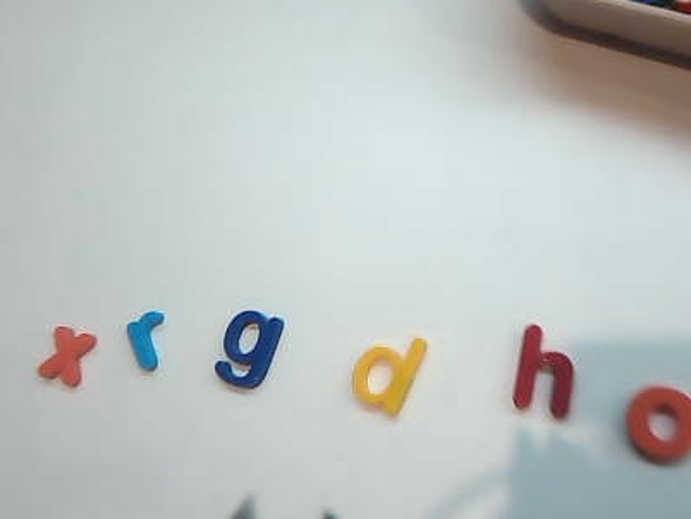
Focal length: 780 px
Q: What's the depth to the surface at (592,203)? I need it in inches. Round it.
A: 12
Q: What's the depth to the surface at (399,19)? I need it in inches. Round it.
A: 15
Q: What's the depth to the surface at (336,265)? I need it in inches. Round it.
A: 13
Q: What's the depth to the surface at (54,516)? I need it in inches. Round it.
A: 13
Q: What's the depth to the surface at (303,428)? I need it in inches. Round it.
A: 13
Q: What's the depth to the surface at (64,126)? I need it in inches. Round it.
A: 16
